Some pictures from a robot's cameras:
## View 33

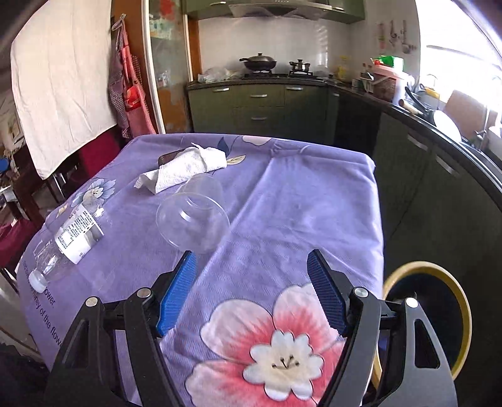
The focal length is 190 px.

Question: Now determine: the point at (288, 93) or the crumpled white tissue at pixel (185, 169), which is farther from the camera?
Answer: The point at (288, 93) is deeper.

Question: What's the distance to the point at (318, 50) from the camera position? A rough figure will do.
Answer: That's 150 cm.

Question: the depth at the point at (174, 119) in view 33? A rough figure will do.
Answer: About 137 cm.

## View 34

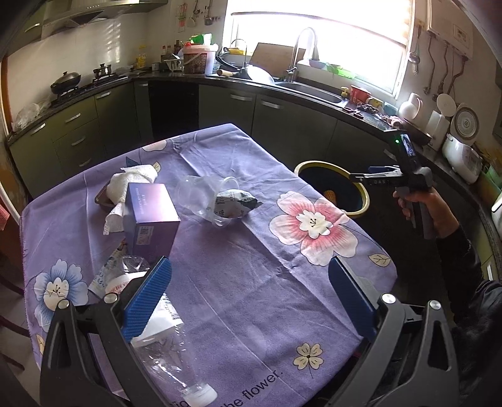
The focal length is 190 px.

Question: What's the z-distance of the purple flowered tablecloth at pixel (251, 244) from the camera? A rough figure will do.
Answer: 28 cm.

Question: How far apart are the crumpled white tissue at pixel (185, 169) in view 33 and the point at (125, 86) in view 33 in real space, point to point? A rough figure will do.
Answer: It's about 118 cm.

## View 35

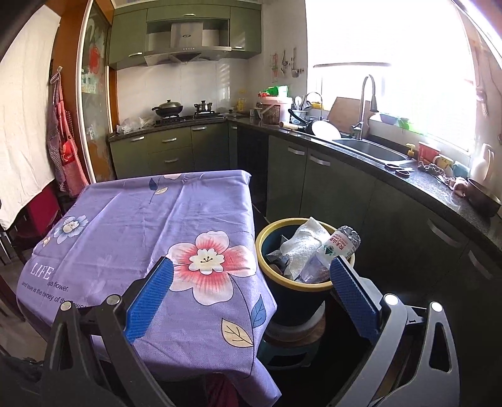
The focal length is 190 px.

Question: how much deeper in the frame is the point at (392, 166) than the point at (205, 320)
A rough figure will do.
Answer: Looks like 31 cm.

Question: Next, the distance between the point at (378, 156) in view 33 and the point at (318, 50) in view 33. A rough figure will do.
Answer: It comes to 160 cm.

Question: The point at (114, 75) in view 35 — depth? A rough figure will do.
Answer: Depth: 146 cm.

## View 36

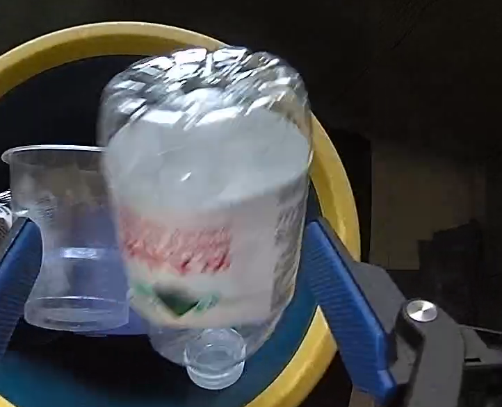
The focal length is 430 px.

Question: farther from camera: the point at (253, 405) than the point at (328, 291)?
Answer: Yes

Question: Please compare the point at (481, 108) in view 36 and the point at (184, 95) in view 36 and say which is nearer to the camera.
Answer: The nearer one is the point at (184, 95) in view 36.

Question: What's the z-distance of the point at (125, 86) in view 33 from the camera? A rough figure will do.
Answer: I'd estimate 90 cm.

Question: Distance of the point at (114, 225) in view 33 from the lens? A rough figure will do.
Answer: The camera is 25 cm from the point at (114, 225) in view 33.

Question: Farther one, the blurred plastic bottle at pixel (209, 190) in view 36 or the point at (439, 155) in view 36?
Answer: It would be the point at (439, 155) in view 36.

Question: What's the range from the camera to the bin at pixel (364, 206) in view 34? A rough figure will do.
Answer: Estimated at 45 cm.

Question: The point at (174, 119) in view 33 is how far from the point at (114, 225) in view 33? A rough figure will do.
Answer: 140 cm

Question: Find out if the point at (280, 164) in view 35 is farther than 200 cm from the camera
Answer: No

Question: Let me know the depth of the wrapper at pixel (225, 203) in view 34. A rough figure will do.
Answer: Somewhere near 28 cm.

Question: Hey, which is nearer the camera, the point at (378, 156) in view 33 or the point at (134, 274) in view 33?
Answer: The point at (134, 274) in view 33 is closer to the camera.

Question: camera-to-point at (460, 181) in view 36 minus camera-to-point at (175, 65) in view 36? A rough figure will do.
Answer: Looks like 94 cm.

